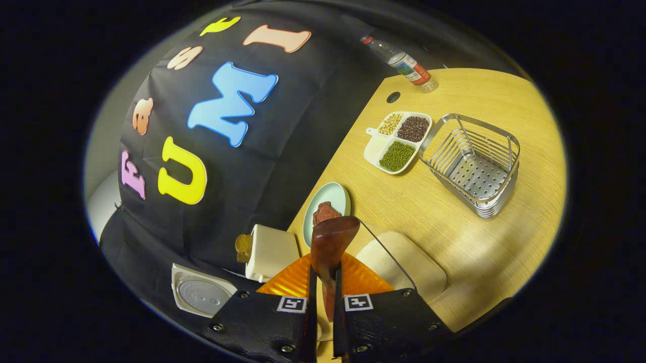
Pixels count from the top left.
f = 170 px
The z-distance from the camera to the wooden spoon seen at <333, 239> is 9 cm.
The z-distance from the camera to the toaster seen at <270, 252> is 41 cm.
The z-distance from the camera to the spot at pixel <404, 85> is 38 cm.
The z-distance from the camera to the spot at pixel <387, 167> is 33 cm.
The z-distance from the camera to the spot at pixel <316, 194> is 52 cm.
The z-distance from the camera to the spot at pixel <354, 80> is 52 cm.
